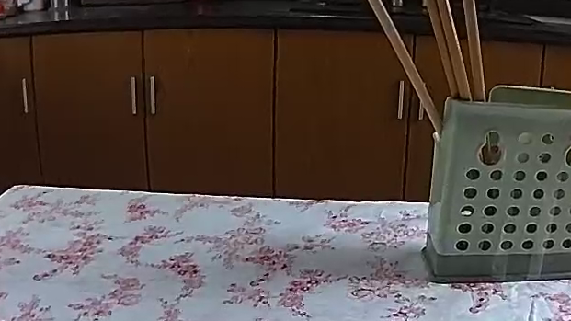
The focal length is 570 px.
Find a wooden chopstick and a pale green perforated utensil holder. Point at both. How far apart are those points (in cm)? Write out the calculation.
Wooden chopstick: pixel (417, 79), depth ≈ 37.3 cm
Pale green perforated utensil holder: pixel (520, 158), depth ≈ 39.6 cm
Offset in the image plane ≈ 9.2 cm
Depth offset = 39.6 − 37.3 = 2.3 cm
Total distance = √(offset in the image plane² + depth offset²) = √(9.2² + 2.3²) = 9.5 cm
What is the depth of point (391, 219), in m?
0.527
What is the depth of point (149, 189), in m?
1.609
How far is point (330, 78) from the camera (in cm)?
152.1
